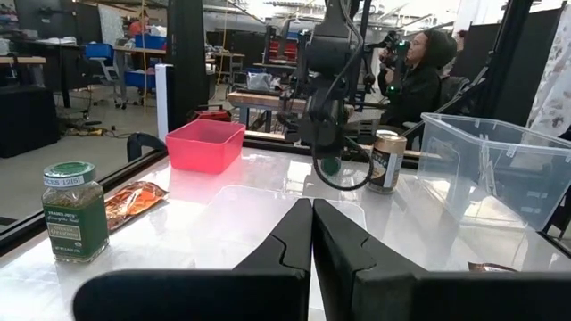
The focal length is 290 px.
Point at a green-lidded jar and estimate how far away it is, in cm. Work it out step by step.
Location: (72, 199)
Opposite edges: (68, 163), (81, 262)
Size in the image = √((81 − 68)² + (262 − 163)²) = 100 px
True size ≈ 11.2 cm
Depth = focal length × true size / size in the image = 290 × 11.2 / 100 = 32.5 cm
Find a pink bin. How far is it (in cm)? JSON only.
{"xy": [194, 159], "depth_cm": 58.6}
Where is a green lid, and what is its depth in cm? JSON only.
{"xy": [70, 174], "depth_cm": 29.1}
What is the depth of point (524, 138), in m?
0.55
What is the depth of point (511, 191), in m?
0.46
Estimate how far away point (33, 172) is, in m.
2.41
